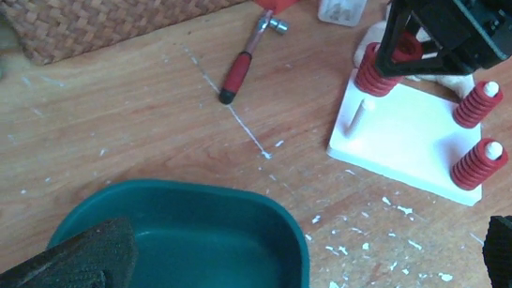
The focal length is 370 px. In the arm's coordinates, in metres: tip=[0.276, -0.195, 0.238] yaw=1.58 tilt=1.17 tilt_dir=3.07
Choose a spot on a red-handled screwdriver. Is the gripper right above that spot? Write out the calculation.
Red-handled screwdriver: pixel (239, 71)
Spot straight below the gripper: below the image
Error right in the image ≈ -0.042 m
Error up in the image ≈ 0.250 m
Image right, in the arm's axes = (cos(yaw), sin(yaw)) = (cos(1.58), sin(1.58)) = (-0.009, 1.000)
Image up, in the arm's axes = (-sin(yaw), cos(yaw)) = (-1.000, -0.009)
Move = error right × image right + error up × image up = -0.042 × (-0.009, 1.000) + 0.250 × (-1.000, -0.009) = (-0.250, -0.044) m
Goal = tip + move = (0.276, -0.195) + (-0.250, -0.044) = (0.026, -0.239) m
Length of the move = √((-0.250)² + (-0.044)²) = 0.254 m
Lined up (within 0.02 m)? 0.254 ≥ 0.02, so no
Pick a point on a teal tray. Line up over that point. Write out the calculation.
Teal tray: pixel (188, 251)
Spot straight below the gripper: below the image
Error right in the image ≈ -0.059 m
Error up in the image ≈ 0.065 m
Image right, in the arm's axes = (cos(yaw), sin(yaw)) = (cos(1.58), sin(1.58)) = (-0.009, 1.000)
Image up, in the arm's axes = (-sin(yaw), cos(yaw)) = (-1.000, -0.009)
Move = error right × image right + error up × image up = -0.059 × (-0.009, 1.000) + 0.065 × (-1.000, -0.009) = (-0.064, -0.060) m
Goal = tip + move = (0.276, -0.195) + (-0.064, -0.060) = (0.212, -0.255) m
Length of the move = √((-0.064)² + (-0.060)²) = 0.088 m
Already lined up (within 0.02 m)? 0.088 ≥ 0.02, so no
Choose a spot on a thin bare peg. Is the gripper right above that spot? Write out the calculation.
Thin bare peg: pixel (354, 118)
Spot straight below the gripper: below the image
Error right in the image ≈ 0.075 m
Error up in the image ≈ 0.181 m
Image right, in the arm's axes = (cos(yaw), sin(yaw)) = (cos(1.58), sin(1.58)) = (-0.009, 1.000)
Image up, in the arm's axes = (-sin(yaw), cos(yaw)) = (-1.000, -0.009)
Move = error right × image right + error up × image up = 0.075 × (-0.009, 1.000) + 0.181 × (-1.000, -0.009) = (-0.182, 0.073) m
Goal = tip + move = (0.276, -0.195) + (-0.182, 0.073) = (0.094, -0.122) m
Length of the move = √((-0.182)² + 0.073²) = 0.196 m
Lined up (within 0.02 m)? 0.196 ≥ 0.02, so no
